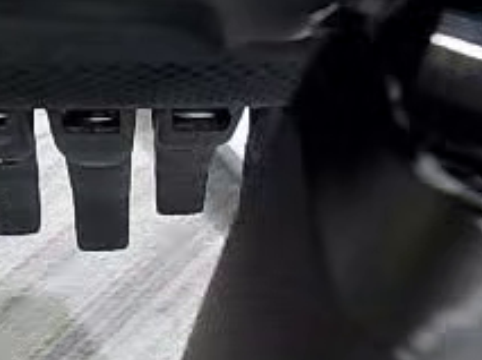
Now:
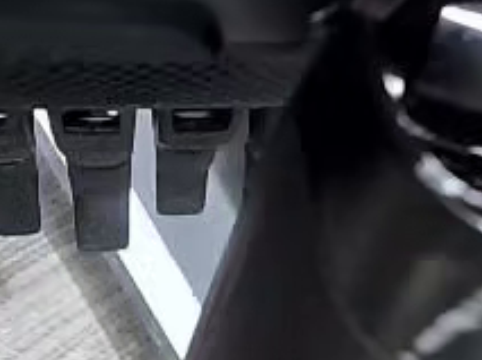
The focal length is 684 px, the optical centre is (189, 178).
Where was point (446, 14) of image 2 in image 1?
moved
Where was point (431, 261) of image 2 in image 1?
on the gripper
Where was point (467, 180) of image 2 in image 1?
on the gripper
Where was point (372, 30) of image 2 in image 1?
on the gripper
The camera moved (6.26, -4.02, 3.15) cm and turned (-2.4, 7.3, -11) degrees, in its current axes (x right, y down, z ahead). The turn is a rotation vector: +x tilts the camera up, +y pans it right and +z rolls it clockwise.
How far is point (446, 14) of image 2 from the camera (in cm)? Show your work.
Match in image 1: it moved, so can't triangulate
Depth ≈ 6.7 cm
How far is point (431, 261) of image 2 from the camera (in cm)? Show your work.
Match in image 1: it moves with the camera, so can't triangulate
Depth ≈ 6.3 cm
